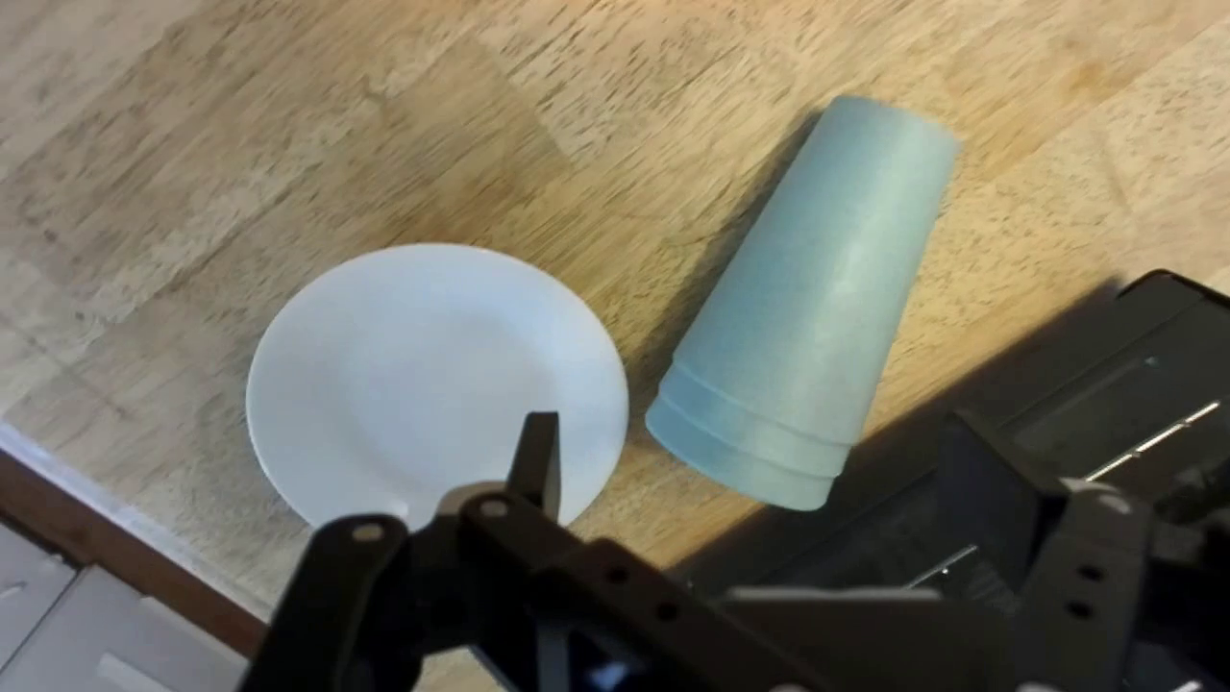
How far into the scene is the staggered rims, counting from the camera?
It's roughly 27.5 centimeters from the lens.

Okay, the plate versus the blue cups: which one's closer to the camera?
Closer: the blue cups

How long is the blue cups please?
I make the blue cups about 15.8 centimeters.

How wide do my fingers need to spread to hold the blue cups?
Roughly 7.1 centimeters.

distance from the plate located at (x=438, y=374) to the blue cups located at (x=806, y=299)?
Approximately 17.0 centimeters.

